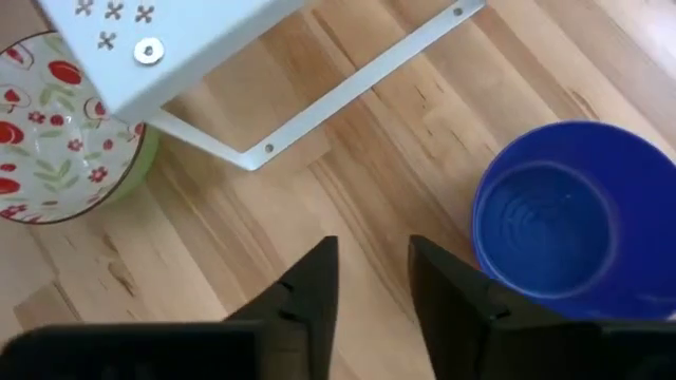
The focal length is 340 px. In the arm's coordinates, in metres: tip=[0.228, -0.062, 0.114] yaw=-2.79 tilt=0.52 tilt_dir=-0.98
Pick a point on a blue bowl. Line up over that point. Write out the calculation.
Blue bowl: at (574, 223)
Where the gripper would land: (384, 245)
Offset right in the picture ≈ 0.125 m
Offset up in the picture ≈ 0.015 m
Picture right, in the arm's axes = (cos(yaw), sin(yaw)) = (cos(-2.79), sin(-2.79)) = (-0.939, -0.344)
Picture up, in the arm's axes = (-sin(yaw), cos(yaw)) = (0.344, -0.939)
Move = offset right · picture right + offset up · picture up = 0.125 · (-0.939, -0.344) + 0.015 · (0.344, -0.939) = (-0.112, -0.057) m
New position = tip + move = (0.228, -0.062) + (-0.112, -0.057) = (0.116, -0.119) m
Distance to move = √((-0.112)² + (-0.057)²) = 0.126 m
Lined up before the move (within 0.02 m)? 0.126 ≥ 0.02, so no
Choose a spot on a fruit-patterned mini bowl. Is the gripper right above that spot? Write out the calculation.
Fruit-patterned mini bowl: at (69, 147)
Where the gripper would land: (384, 245)
Offset right in the picture ≈ -0.230 m
Offset up in the picture ≈ 0.068 m
Picture right, in the arm's axes = (cos(yaw), sin(yaw)) = (cos(-2.79), sin(-2.79)) = (-0.939, -0.344)
Picture up, in the arm's axes = (-sin(yaw), cos(yaw)) = (0.344, -0.939)
Move = offset right · picture right + offset up · picture up = -0.230 · (-0.939, -0.344) + 0.068 · (0.344, -0.939) = (0.239, 0.015) m
New position = tip + move = (0.228, -0.062) + (0.239, 0.015) = (0.467, -0.047) m
Distance to move = √(0.239² + 0.015²) = 0.239 m
Lined up (within 0.02 m)? 0.239 ≥ 0.02, so no
